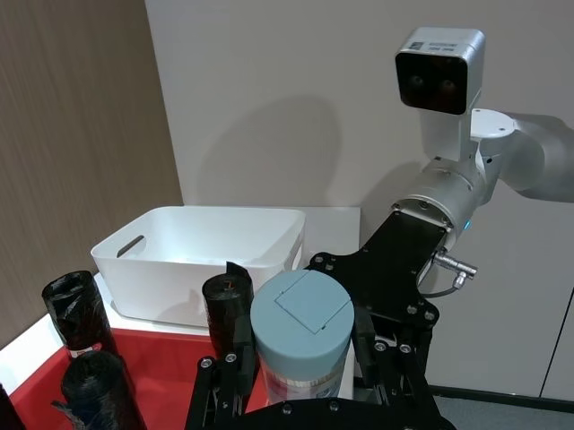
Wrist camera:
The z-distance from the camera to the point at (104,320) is 0.369 m.
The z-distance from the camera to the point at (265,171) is 0.927 m.
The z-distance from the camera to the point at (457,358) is 1.076 m.
